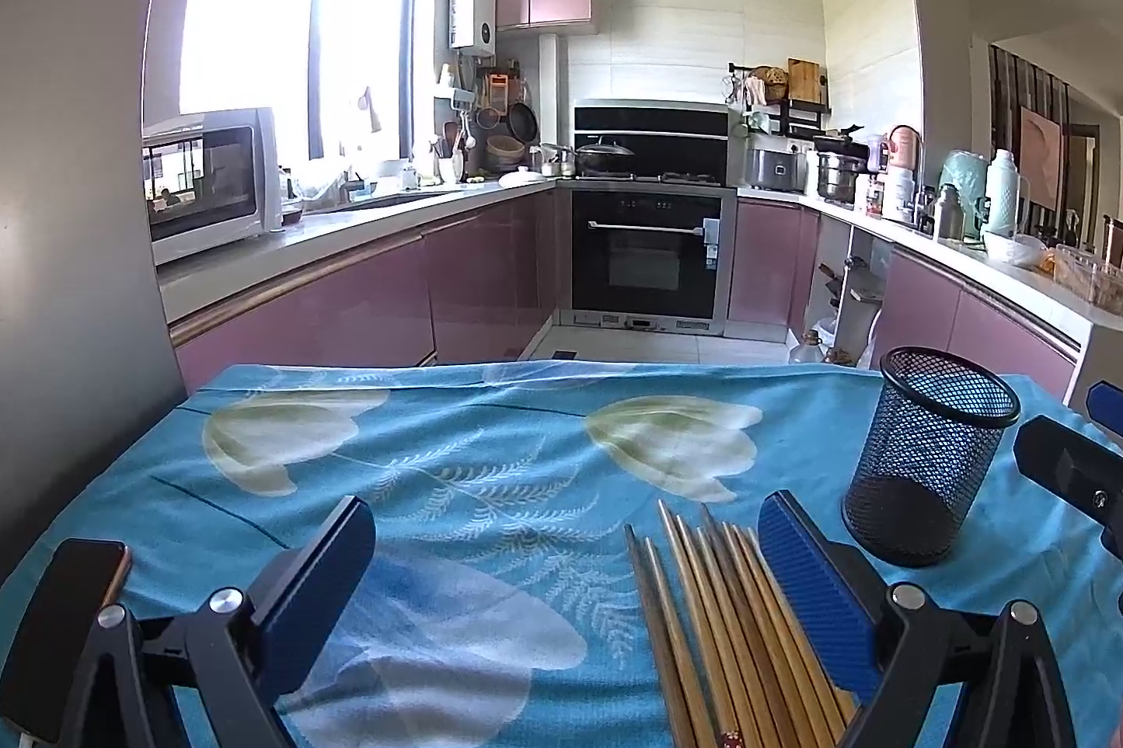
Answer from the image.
A person stands in front of the camera, facing it. Which of their hands, right or left, is nearer to the microwave at 208,168? Return JSON.
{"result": "right"}

If the lens is focused on the built-in black oven at 644,248, should I tell the photographer to turn the focus nearer or farther to sharpen the chopstick at 674,648? Return JSON.
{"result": "nearer"}

